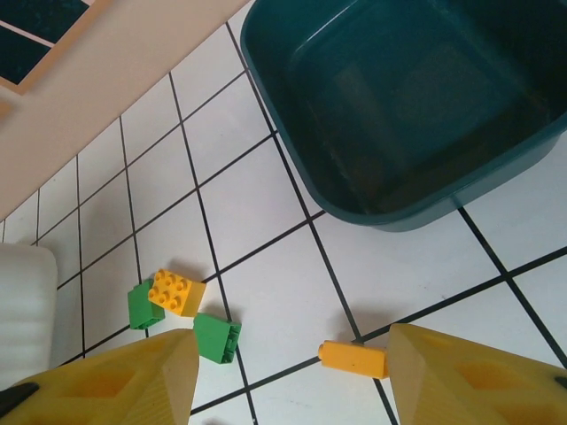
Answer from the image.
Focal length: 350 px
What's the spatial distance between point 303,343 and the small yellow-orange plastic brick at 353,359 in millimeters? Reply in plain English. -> The direct distance between point 303,343 and the small yellow-orange plastic brick at 353,359 works out to 60 millimeters.
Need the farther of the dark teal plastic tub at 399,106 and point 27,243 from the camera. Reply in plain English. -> Seen from the camera, of the dark teal plastic tub at 399,106 and point 27,243 the further one is point 27,243.
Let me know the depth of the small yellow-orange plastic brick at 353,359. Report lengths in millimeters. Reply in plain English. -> The distance from the camera to the small yellow-orange plastic brick at 353,359 is 206 millimeters.
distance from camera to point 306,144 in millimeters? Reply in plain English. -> Seen from the camera, point 306,144 lies at a depth of 264 millimeters.
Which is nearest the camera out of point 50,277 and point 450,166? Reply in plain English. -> Out of point 50,277 and point 450,166, closest to the camera is point 450,166.
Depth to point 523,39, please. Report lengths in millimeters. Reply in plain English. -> The estimated depth of point 523,39 from the camera is 218 millimeters.
